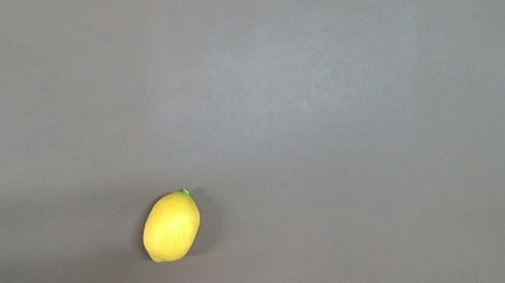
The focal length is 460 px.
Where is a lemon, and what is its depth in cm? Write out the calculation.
Position in the image: (170, 228)
Edge pixels: (154, 261), (188, 193)
Span in pixels = sqrt((188 - 154)**2 + (261 - 193)**2) = 76 px
Physical span ~ 9.0 cm
Distance = focal length * physical span / span in pixels = 460 * 9.0 / 76 = 54.5 cm
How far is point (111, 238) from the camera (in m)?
0.594
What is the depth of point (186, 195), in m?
0.550
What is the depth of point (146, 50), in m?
0.567
